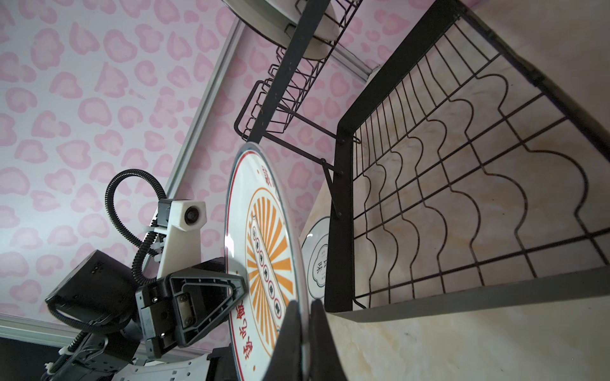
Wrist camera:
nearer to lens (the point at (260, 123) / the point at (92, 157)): the point at (260, 123)
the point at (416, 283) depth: 24.3 centimetres
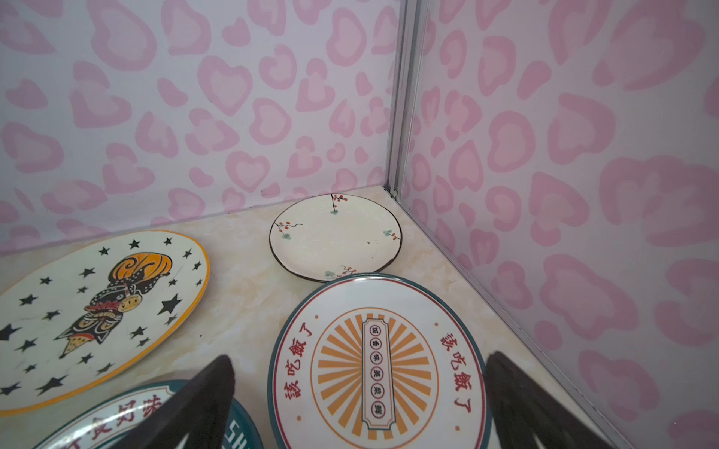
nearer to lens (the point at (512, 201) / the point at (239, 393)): the point at (239, 393)
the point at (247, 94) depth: 39.7 centimetres
